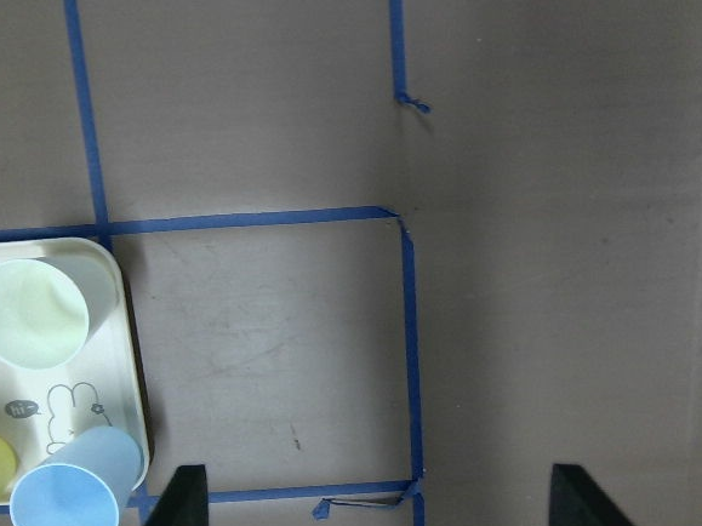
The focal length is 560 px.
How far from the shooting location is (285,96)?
1.413 ft

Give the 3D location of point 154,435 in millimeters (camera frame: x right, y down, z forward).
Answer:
(-168, 147, 474)

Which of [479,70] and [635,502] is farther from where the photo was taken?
[635,502]

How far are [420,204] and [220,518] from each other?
12.68 inches

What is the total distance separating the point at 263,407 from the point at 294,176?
19.5 centimetres

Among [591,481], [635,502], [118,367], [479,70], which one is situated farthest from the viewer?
[635,502]

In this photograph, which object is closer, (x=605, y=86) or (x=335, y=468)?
(x=605, y=86)

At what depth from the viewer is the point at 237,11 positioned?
1.376 ft

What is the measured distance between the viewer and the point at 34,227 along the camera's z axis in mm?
441

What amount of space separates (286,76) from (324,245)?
132 mm

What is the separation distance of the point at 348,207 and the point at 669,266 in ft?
0.878

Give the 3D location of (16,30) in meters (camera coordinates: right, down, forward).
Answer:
(-0.249, -0.173, 0.415)

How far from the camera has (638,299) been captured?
46.9cm

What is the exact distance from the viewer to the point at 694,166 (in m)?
0.452

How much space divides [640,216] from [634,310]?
0.257 ft

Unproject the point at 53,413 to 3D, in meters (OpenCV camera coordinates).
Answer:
(-0.250, 0.127, 0.466)

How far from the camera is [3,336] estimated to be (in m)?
0.389

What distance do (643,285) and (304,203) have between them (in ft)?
0.936

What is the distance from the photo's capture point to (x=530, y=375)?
47.6 centimetres

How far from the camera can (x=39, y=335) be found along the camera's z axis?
0.433 meters

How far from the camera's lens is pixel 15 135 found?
428 mm

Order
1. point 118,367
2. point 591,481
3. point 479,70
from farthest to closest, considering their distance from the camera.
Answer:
point 118,367 → point 479,70 → point 591,481

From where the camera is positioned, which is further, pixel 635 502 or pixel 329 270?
pixel 635 502
